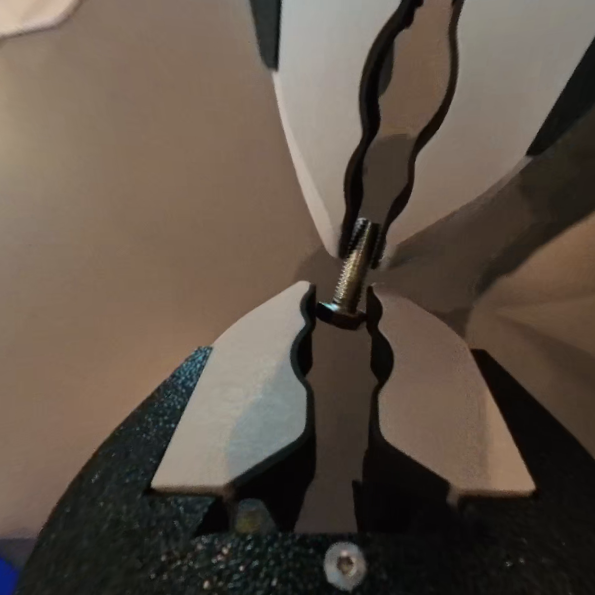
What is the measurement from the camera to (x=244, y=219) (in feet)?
0.753

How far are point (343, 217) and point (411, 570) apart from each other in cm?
8.6

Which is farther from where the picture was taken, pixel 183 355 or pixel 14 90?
pixel 14 90

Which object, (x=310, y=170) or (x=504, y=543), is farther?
(x=310, y=170)

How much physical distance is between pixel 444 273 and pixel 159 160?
0.683ft

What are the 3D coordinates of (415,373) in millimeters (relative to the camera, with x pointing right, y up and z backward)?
(29, -18, -84)

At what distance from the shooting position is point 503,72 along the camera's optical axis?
2.89 inches

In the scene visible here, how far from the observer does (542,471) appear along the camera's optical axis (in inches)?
2.34

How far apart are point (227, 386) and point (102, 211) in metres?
0.237

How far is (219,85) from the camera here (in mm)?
269

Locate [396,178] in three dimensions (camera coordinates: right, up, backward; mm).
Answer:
(57, 66, -200)

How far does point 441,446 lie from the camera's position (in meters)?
0.066

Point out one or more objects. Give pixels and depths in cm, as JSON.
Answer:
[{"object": "small silver bolt", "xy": [349, 283], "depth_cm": 12.1}, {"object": "brown table", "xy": [119, 254], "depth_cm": 25.8}]

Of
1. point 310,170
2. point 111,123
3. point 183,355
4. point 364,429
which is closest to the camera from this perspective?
point 310,170

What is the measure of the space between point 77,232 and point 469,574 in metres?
0.301

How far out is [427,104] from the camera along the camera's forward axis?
20.6 centimetres

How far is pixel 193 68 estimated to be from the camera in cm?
28.3

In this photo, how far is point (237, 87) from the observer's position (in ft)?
0.861
